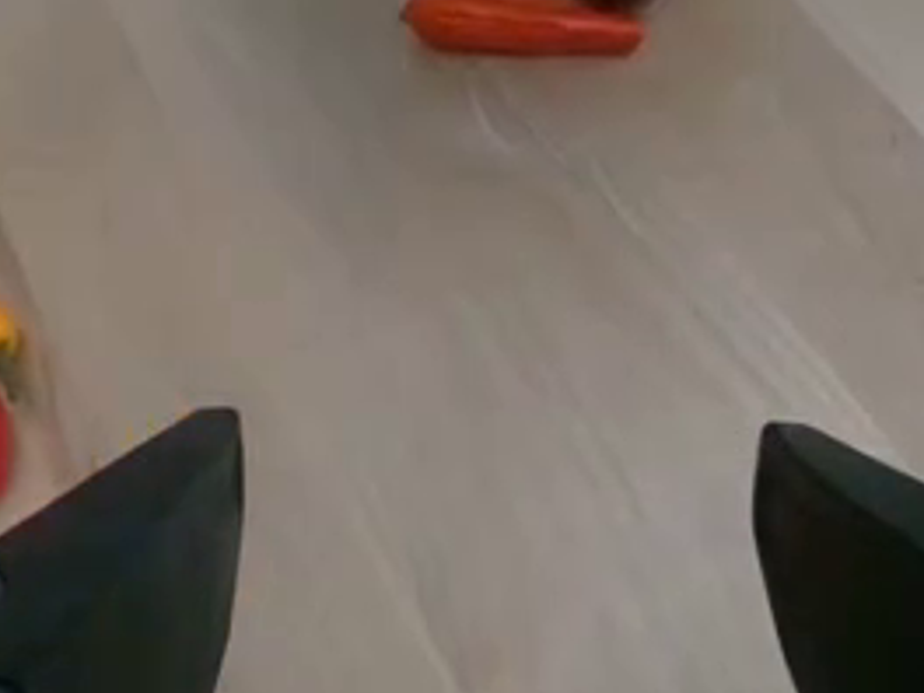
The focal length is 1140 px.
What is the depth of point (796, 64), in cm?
25.4
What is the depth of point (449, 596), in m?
0.215
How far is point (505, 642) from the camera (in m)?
0.209
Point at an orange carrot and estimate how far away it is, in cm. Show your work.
Pixel: (474, 15)
Endpoints: (404, 17), (621, 17)
Apparent size = 621 - 404 = 217 px
Physical size: about 5.0 cm
Distance = focal length * physical size / apparent size = 1140 * 5.0 / 217 = 26.3 cm
